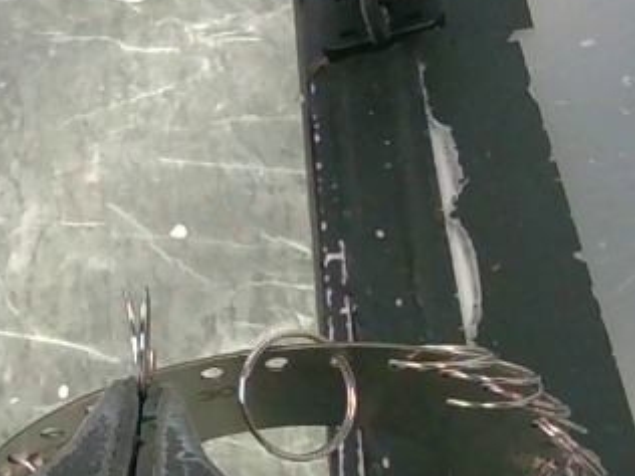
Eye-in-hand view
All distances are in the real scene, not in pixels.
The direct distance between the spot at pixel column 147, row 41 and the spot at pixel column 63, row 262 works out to 0.176 m.
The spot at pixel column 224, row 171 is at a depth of 0.487 m.
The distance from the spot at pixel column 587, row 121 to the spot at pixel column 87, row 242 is 0.266 m.
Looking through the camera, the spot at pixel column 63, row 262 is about 0.479 m away.
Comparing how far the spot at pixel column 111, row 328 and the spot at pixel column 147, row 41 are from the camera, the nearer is the spot at pixel column 111, row 328.
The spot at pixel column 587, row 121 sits 0.440 m from the camera.
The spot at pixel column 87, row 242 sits 0.482 m from the camera.
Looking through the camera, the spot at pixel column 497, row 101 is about 0.460 m away.
